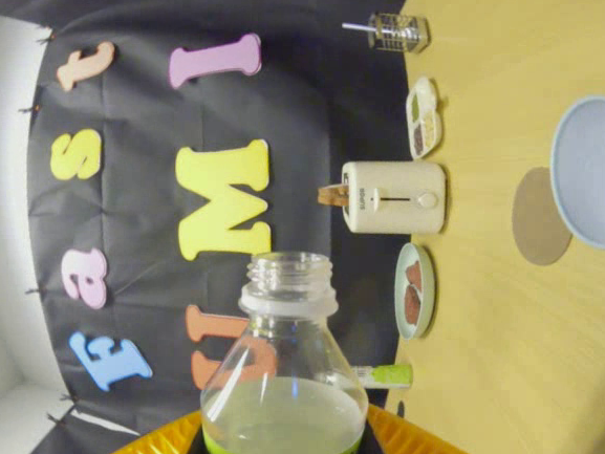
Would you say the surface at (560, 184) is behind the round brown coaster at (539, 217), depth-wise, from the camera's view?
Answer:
No.
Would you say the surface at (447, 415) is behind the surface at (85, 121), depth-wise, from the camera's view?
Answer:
No.
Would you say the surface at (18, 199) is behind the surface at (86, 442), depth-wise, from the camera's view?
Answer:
Yes.
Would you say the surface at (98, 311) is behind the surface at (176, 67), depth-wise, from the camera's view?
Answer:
Yes.
